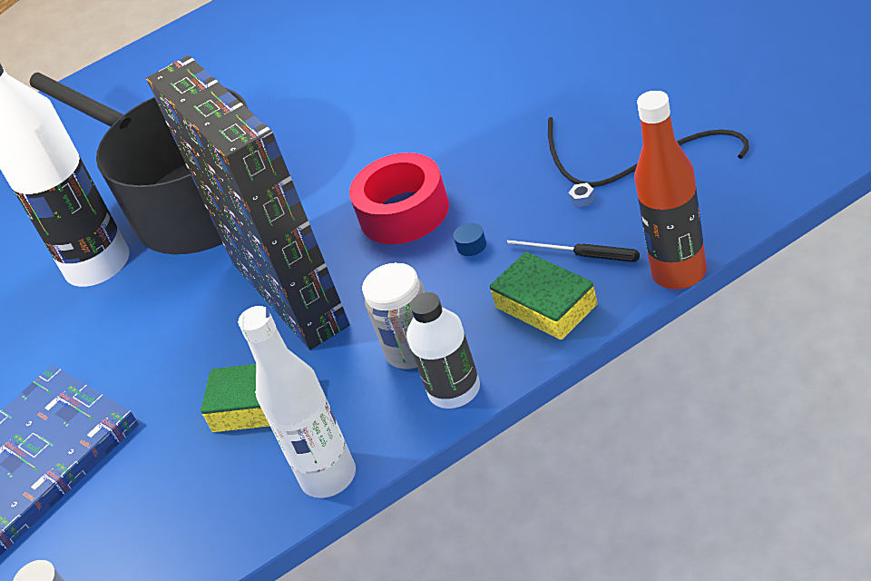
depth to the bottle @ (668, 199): 1.35 meters.
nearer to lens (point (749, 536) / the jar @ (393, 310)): The jar @ (393, 310).
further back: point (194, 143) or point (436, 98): Point (436, 98).
